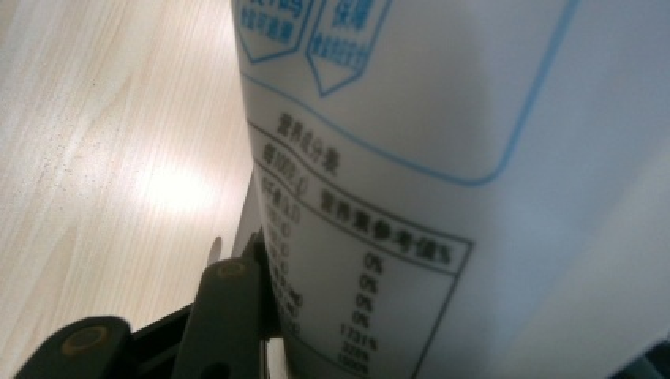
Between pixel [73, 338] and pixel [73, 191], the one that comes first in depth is pixel [73, 338].
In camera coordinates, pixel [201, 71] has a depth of 30.8 centimetres.
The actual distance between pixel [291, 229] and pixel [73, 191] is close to 17.8 centimetres.
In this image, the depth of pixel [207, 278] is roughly 7.5 centimetres.
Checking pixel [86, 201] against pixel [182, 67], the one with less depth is pixel [86, 201].
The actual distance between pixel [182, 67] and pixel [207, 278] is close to 24.8 centimetres.
